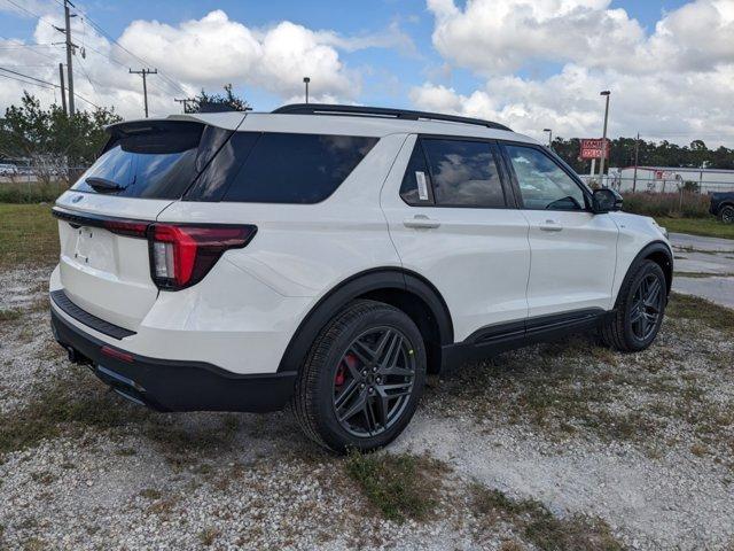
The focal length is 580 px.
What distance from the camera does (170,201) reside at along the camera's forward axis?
8.49 feet

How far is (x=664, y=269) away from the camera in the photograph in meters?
5.33

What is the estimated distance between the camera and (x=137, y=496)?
272 centimetres

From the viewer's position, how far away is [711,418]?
3.72 meters

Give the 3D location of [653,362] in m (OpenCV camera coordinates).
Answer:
(2.37, 0.72, 4.83)

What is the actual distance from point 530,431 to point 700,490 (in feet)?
2.98

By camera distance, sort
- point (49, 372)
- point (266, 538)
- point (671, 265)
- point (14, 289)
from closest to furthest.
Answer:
point (266, 538) < point (49, 372) < point (671, 265) < point (14, 289)

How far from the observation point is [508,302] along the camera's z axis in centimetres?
371

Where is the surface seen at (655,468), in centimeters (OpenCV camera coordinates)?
(153, 103, 310)

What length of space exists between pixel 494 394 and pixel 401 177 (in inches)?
68.4

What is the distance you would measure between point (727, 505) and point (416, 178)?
2236 millimetres

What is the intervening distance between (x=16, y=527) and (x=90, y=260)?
1249 mm

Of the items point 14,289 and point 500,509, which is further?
point 14,289

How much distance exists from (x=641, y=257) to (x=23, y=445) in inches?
181

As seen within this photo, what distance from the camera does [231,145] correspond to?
8.92ft

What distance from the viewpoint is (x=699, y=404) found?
394cm

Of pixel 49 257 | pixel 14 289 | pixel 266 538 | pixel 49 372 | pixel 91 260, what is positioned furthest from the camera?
pixel 49 257

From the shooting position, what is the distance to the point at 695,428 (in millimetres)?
3578

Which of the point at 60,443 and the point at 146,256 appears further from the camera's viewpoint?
the point at 60,443

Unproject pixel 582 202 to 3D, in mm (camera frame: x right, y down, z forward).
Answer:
(1600, -542, 4344)

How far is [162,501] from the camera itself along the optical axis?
2684mm

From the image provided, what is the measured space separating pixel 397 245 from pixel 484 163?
1.03 metres

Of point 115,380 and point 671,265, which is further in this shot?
point 671,265
